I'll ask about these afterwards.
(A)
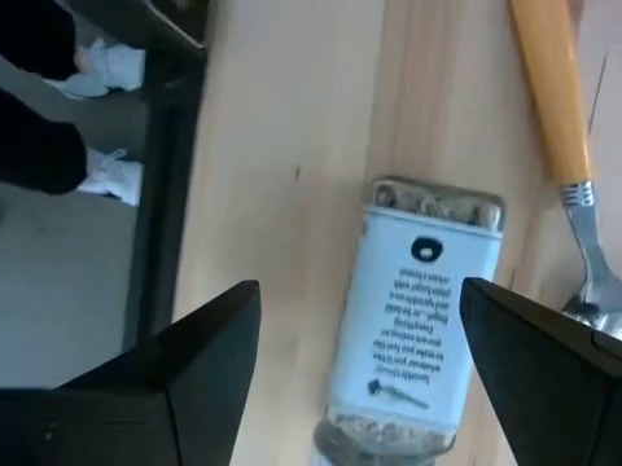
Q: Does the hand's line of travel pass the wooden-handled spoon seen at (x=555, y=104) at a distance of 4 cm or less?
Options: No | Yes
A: No
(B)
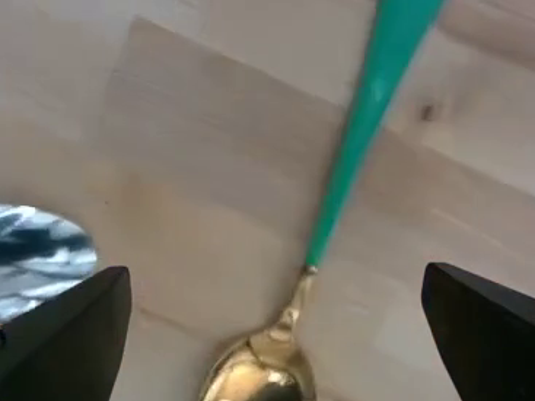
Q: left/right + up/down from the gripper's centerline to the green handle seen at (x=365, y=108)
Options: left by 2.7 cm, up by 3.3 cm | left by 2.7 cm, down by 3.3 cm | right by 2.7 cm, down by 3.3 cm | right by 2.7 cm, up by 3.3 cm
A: right by 2.7 cm, up by 3.3 cm
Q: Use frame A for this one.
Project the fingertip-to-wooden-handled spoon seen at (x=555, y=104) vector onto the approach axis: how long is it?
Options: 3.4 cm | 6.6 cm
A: 6.6 cm
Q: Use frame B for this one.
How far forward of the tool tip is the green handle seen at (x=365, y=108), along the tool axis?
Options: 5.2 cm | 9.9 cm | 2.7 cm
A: 5.2 cm
